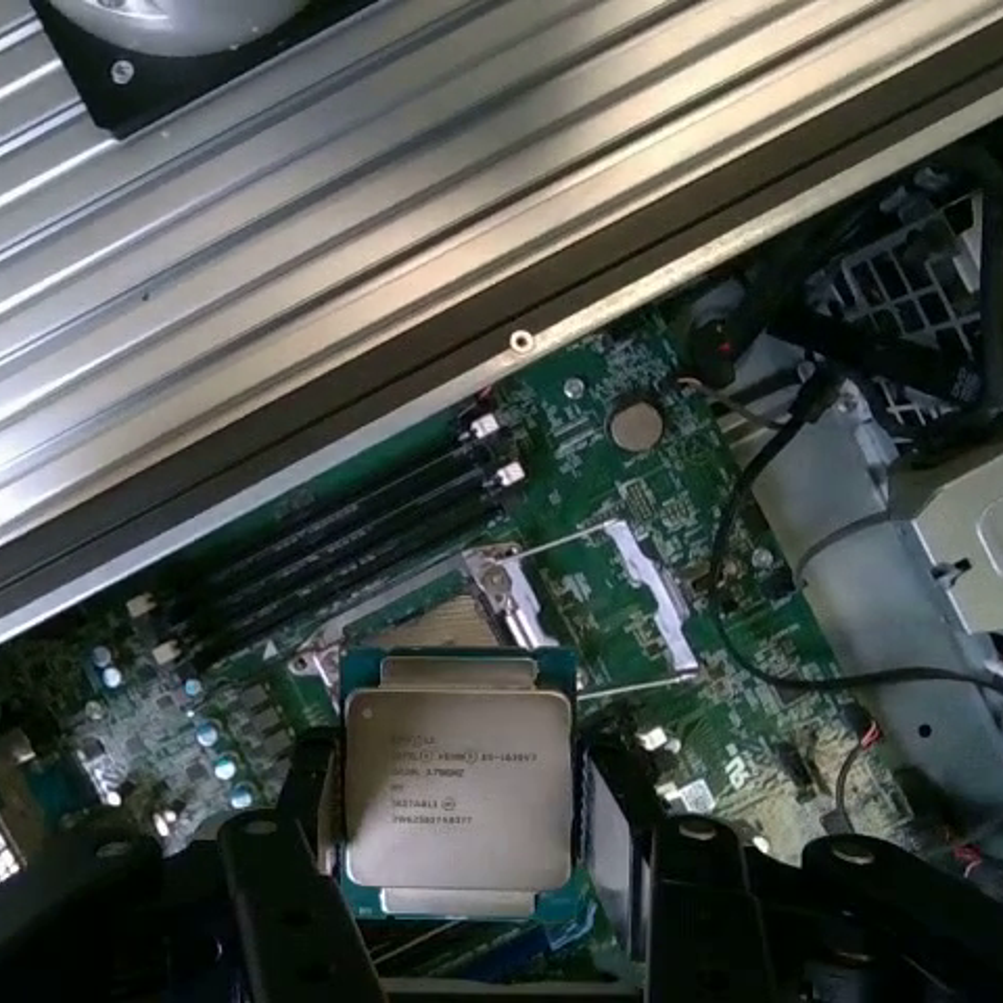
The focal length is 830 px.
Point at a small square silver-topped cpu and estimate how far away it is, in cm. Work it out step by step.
Pixel: (458, 761)
Endpoints: (459, 663), (459, 891)
Apparent size = 891 - 663 = 228 px
True size ≈ 3.9 cm
Depth = focal length * true size / apparent size = 830 * 3.9 / 228 = 14.2 cm
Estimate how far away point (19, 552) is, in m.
0.174
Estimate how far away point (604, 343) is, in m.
0.323
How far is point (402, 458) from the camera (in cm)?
32.5
